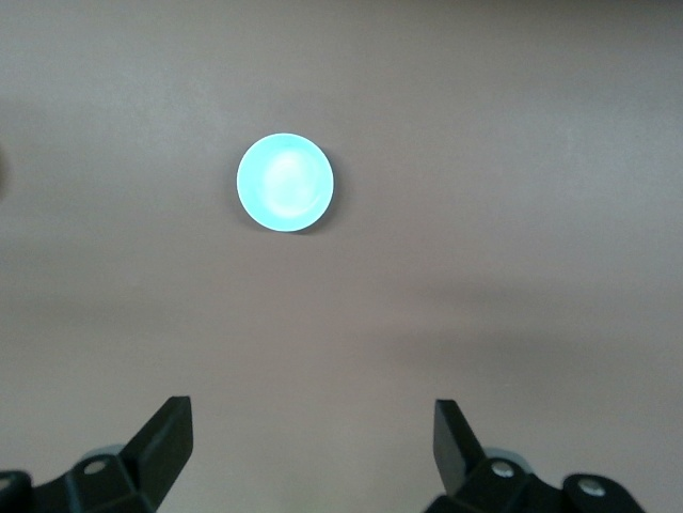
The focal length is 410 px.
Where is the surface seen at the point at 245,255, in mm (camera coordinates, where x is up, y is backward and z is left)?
(3, -562, 134)

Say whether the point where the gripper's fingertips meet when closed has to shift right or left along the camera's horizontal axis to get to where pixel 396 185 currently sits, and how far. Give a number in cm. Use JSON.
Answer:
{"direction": "right", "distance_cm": 8.0}

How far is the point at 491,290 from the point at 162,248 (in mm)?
453

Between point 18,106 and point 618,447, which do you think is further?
point 618,447

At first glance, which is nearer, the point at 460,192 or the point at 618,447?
the point at 460,192

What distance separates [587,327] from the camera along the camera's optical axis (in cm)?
57.0

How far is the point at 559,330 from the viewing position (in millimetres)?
571

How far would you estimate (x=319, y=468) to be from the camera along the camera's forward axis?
0.602 metres

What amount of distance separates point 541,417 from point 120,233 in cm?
64.4

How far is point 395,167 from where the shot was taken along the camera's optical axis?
545 millimetres

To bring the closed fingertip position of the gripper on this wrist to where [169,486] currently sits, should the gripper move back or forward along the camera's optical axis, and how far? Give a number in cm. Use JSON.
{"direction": "back", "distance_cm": 3.6}

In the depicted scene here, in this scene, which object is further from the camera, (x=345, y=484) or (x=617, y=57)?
(x=345, y=484)

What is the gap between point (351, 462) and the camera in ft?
1.969

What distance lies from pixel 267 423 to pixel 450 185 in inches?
16.59

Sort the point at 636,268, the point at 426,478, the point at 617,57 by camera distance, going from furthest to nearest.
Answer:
1. the point at 426,478
2. the point at 636,268
3. the point at 617,57

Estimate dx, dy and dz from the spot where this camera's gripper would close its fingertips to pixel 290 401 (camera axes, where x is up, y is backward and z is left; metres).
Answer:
(-0.144, -0.424, 0.065)

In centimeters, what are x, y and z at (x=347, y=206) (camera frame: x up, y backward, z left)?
(6.9, -55.3, -0.4)

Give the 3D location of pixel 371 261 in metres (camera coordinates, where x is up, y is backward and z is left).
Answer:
(-0.004, -0.562, -0.038)

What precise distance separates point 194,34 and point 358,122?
0.235m

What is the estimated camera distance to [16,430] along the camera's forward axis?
598 mm

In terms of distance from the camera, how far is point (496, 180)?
0.547 m

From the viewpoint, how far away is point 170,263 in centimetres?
56.4

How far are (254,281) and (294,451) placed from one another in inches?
10.08

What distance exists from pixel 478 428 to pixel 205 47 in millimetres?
636

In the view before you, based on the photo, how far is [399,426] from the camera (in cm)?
59.1

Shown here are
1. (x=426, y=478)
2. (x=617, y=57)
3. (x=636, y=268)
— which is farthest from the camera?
(x=426, y=478)

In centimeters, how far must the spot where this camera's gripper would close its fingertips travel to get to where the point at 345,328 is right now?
41.2
